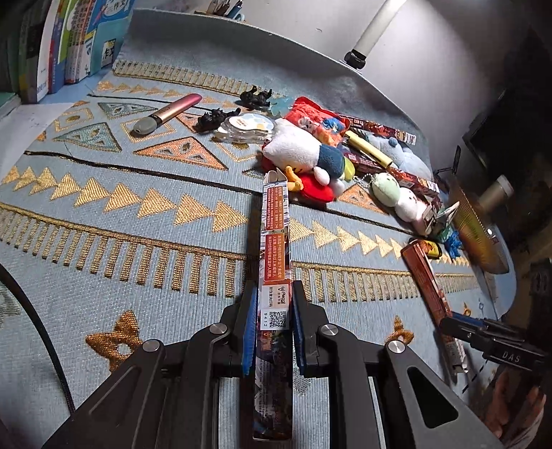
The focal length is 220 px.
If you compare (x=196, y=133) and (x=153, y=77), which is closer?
(x=196, y=133)

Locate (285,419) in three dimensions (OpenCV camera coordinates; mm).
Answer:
(4, 85, 68)

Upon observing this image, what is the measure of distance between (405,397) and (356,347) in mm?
29

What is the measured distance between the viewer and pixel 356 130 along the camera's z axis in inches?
12.75

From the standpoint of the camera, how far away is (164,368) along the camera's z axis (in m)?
0.061

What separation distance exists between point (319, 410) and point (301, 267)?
10.0cm

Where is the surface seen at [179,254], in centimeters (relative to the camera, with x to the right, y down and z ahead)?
(-5.8, 1.8, 12.3)

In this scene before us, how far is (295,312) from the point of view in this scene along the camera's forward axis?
9.5cm

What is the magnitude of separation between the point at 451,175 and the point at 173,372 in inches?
28.94

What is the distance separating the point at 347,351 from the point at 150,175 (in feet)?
0.554

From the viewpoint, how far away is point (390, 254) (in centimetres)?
20.8

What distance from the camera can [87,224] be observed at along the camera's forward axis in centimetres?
10.4

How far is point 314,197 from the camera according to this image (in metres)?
0.190

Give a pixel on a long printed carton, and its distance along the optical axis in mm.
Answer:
(275,243), 127 mm

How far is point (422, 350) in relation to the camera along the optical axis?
149 mm

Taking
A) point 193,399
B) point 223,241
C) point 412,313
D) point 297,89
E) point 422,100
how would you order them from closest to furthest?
1. point 193,399
2. point 223,241
3. point 412,313
4. point 297,89
5. point 422,100

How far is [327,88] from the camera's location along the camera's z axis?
30.4 cm

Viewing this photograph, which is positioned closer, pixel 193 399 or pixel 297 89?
pixel 193 399

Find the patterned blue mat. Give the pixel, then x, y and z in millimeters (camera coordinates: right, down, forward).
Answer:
(132, 278), at (-81, 30, 102)
